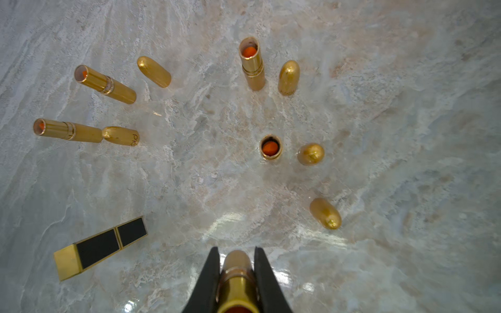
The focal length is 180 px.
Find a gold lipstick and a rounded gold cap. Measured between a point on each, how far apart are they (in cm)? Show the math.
Gold lipstick: pixel (89, 77), depth ≈ 16.7 cm
Rounded gold cap: pixel (289, 72), depth ≈ 15.0 cm
Offset in the image plane ≈ 18.5 cm
Depth offset = 16.7 − 15.0 = 1.7 cm
Straight-line distance = √(offset in the image plane² + depth offset²) = √(18.5² + 1.7²) = 18.6 cm
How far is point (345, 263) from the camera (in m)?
0.169
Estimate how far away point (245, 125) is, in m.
0.193
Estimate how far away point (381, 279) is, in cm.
16.2
